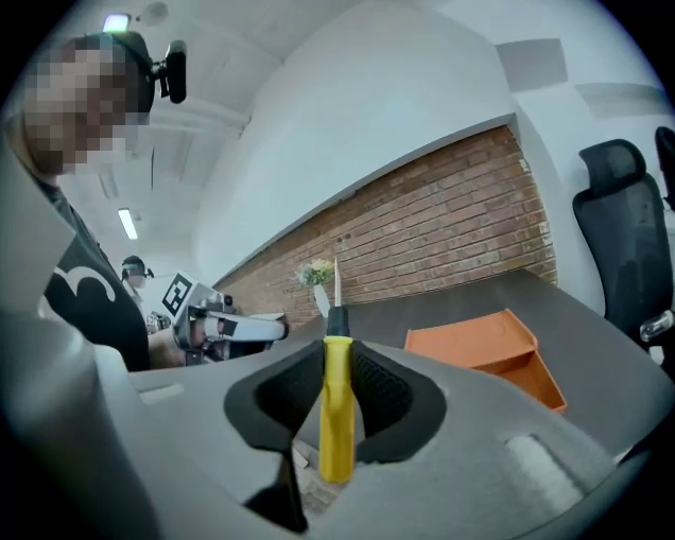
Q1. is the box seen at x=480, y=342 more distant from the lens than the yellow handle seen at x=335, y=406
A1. yes

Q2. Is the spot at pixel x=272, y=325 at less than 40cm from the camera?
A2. yes

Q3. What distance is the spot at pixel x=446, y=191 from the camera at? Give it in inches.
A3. 24.7in

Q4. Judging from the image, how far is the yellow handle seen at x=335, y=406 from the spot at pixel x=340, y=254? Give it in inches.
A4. 38.3in

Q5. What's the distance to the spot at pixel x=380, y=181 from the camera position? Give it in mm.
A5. 792mm

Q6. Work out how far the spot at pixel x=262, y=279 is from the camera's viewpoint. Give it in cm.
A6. 168.4cm

